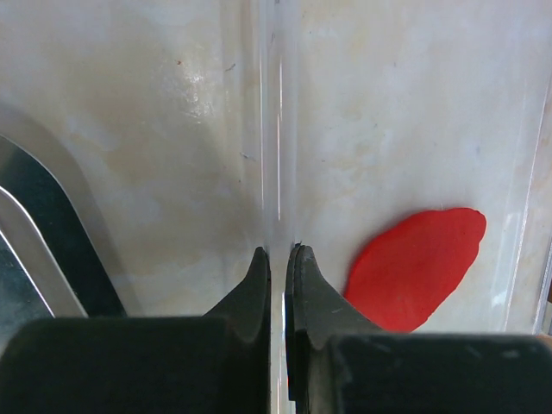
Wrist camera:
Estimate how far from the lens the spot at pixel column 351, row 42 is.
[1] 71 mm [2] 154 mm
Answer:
2
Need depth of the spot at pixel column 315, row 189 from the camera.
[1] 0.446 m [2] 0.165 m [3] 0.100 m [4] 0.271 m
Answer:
2
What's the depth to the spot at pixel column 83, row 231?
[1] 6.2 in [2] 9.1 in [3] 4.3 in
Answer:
3
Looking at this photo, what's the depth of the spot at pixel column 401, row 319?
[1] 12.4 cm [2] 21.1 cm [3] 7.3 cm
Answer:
2
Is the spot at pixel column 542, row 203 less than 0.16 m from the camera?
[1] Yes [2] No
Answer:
2
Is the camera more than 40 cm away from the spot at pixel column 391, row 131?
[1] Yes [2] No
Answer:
2
